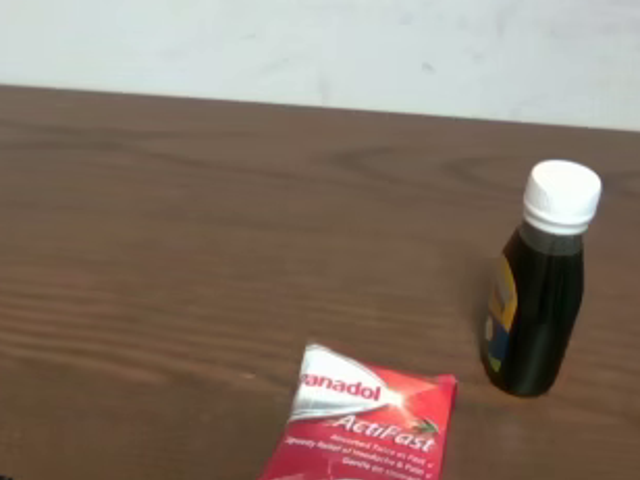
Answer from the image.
Camera-frame coordinates of the dark bottle (x right, y down, z forward), in inches?
Answer:
(3.5, 0.3, 11.4)
Camera-frame coordinates of the red Panadol ActiFast packet (x right, y down, z forward), in inches?
Answer:
(0.4, 2.9, 9.8)
